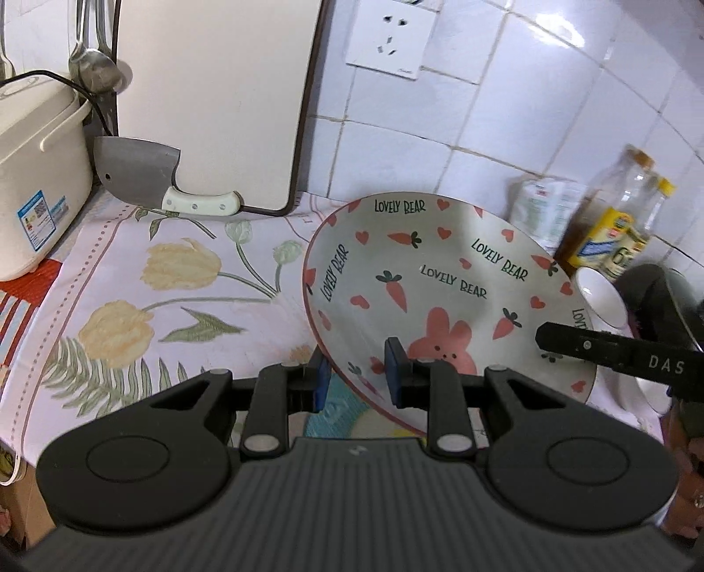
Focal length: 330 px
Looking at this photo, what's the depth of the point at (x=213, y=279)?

Approximately 0.346 meters.

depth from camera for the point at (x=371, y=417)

Approximately 0.268 meters.

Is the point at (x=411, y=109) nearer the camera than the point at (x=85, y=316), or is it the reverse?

The point at (x=85, y=316).

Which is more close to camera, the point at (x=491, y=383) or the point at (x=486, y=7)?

The point at (x=491, y=383).

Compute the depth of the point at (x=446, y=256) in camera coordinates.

Approximately 0.240 meters.

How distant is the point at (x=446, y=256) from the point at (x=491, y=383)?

Approximately 0.162 meters.

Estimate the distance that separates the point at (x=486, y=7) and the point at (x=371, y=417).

Approximately 0.447 meters.

